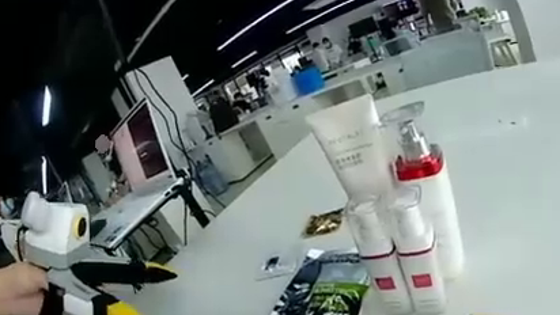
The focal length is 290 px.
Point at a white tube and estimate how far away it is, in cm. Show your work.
Pixel: (347, 133)
Edge pixels: (328, 160), (383, 141)
Apparent size = √((383 − 328)² + (160 − 141)²) = 58 px
Real size ≈ 4.9 cm
Distance = focal length × real size / apparent size = 290 × 4.9 / 58 = 24.5 cm
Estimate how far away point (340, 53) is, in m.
4.939
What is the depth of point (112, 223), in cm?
69.5
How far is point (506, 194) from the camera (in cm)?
29.4
